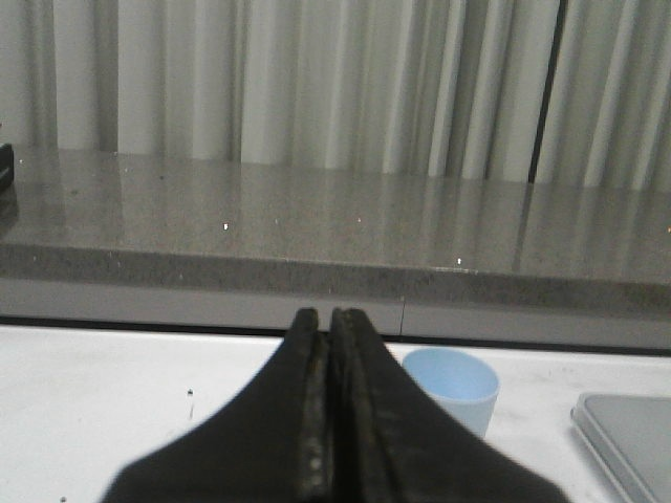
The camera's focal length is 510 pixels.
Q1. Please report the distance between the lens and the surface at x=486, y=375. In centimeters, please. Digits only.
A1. 40.8

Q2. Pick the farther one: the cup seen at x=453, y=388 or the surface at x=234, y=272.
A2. surface at x=234, y=272

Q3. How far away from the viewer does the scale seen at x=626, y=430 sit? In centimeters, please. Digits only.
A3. 41.8

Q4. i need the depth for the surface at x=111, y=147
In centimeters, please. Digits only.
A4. 116.4

